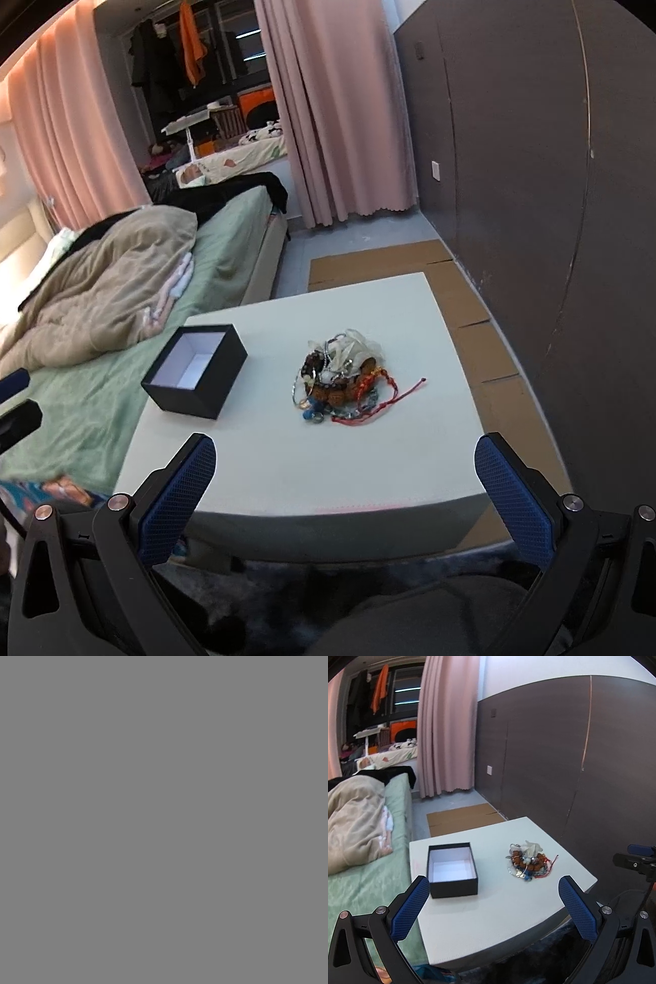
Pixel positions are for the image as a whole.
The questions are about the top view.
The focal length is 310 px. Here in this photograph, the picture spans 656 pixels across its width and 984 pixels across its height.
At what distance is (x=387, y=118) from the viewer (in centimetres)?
136.3

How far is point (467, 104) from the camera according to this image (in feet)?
2.445

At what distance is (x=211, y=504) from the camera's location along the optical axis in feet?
0.872

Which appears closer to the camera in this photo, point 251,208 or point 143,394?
point 143,394

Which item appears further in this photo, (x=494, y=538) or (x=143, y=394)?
(x=494, y=538)

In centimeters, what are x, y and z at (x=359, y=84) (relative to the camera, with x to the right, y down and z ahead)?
(14.8, -130.0, 127.5)

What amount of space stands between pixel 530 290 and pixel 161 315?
2.914ft

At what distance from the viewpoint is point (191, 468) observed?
3.38 inches

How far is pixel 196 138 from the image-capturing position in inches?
71.70

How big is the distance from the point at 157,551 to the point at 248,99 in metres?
2.777

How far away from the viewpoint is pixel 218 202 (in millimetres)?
1220

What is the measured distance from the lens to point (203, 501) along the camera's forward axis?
0.881ft

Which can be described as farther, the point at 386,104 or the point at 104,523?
the point at 386,104

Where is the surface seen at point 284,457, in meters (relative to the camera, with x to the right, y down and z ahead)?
(-0.046, 0.132, 0.298)

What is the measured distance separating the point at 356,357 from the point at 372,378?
30 millimetres

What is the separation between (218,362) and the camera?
0.372 metres

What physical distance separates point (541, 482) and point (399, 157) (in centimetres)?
179.3
